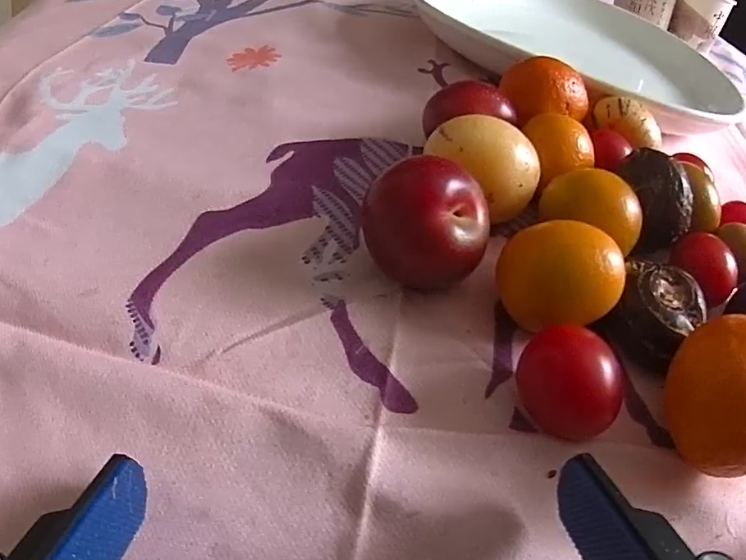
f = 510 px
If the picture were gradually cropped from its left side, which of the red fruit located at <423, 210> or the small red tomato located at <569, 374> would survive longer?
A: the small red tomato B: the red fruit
A
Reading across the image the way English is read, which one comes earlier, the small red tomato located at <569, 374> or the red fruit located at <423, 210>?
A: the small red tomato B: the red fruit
B
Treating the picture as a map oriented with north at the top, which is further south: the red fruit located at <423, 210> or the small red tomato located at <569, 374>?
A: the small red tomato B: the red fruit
A
